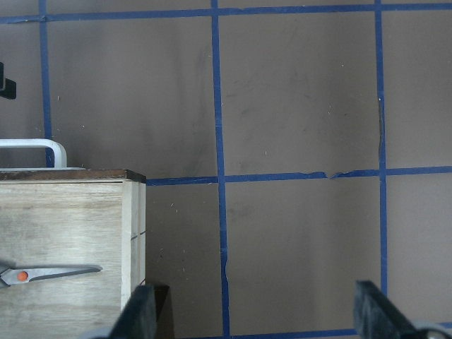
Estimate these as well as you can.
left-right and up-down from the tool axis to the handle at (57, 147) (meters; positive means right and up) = (-0.187, 0.062)
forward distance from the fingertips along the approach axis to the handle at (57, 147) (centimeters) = 17.9
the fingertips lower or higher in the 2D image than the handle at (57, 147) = lower
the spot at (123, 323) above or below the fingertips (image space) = below
